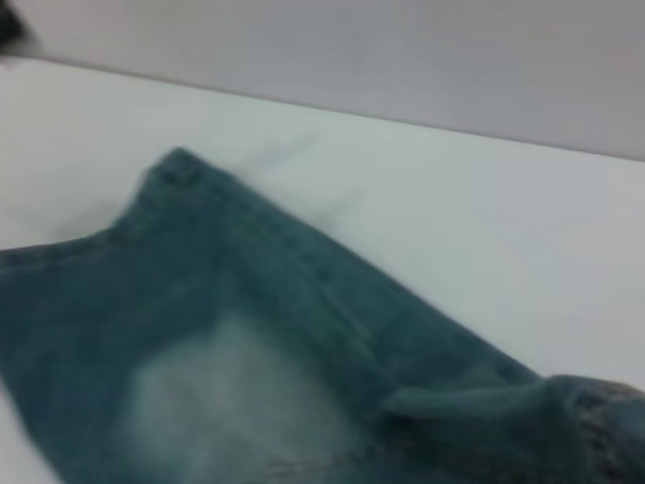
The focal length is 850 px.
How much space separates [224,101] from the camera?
1.946ft

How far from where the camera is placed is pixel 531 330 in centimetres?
39.2

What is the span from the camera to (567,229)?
16.56 inches

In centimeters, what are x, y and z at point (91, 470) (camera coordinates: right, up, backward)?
(-11.6, -11.5, -42.6)

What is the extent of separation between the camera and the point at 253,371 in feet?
1.422

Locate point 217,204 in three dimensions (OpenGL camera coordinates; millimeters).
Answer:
(-64, 23, -521)

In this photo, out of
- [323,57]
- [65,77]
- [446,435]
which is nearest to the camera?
[446,435]

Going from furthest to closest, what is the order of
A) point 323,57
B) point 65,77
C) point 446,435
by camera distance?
point 65,77 > point 323,57 > point 446,435

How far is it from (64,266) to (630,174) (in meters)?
0.334

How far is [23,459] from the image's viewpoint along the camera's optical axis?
0.455 meters

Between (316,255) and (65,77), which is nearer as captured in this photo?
(316,255)

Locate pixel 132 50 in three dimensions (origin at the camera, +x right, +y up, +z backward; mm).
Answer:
(-134, 135, -608)

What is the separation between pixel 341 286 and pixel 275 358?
0.050 m

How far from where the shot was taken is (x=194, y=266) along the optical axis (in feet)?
1.636

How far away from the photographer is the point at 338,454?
1.254 feet

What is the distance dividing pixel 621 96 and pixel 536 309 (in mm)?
105

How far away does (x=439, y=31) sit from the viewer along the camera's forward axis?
0.429 metres

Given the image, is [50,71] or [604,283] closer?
[604,283]

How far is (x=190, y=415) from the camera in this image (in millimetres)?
427

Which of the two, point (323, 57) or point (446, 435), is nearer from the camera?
point (446, 435)

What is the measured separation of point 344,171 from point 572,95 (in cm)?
14.0

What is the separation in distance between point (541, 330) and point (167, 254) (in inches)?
9.12

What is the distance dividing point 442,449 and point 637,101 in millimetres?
182
